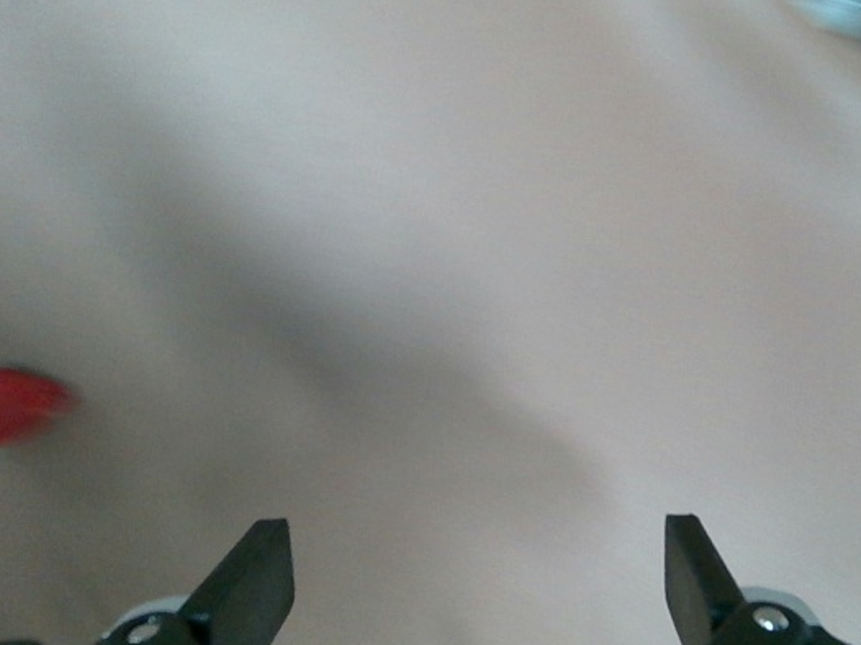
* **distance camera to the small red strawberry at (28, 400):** 23.7cm.
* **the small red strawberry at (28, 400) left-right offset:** Left: 17.5cm.
